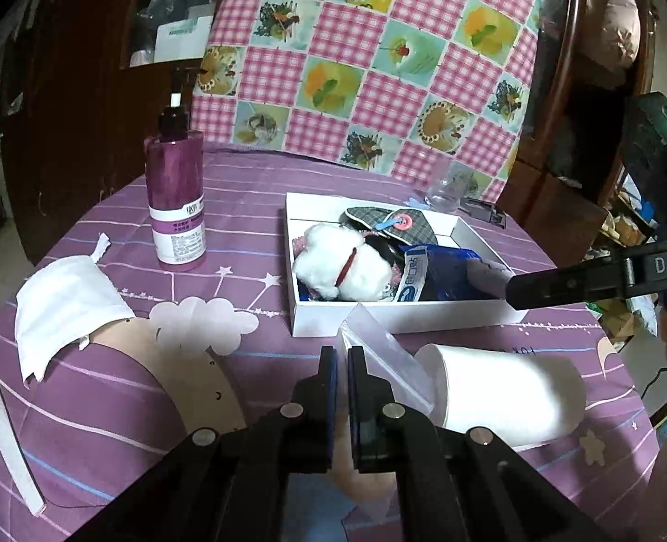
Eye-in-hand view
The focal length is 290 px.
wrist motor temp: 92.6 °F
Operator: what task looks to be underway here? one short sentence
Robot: The gripper seems to be picking up a clear plastic bag from the table.
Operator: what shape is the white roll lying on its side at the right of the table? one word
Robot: Cylindrical
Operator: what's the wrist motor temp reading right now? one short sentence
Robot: The wrist motor is reading 92.6 °F.
Operator: What is the distance between the camera and the purple pump bottle at (176, 206)? Use a full sentence.
Robot: The purple pump bottle at (176, 206) lies at roughly 219 millimeters from the camera.
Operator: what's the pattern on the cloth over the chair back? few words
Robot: pink-and-white checks with fruit picture squares
